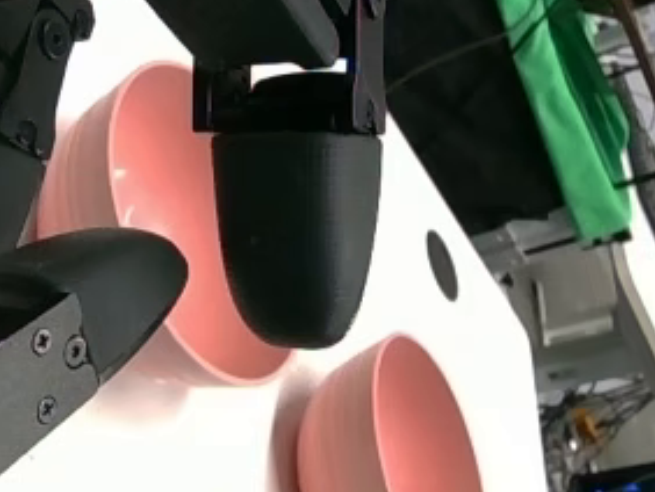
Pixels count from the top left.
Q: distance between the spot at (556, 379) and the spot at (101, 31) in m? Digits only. 1.36
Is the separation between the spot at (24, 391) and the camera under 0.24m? yes
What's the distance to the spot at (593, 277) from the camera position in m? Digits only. 3.01
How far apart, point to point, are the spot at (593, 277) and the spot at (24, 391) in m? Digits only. 3.03
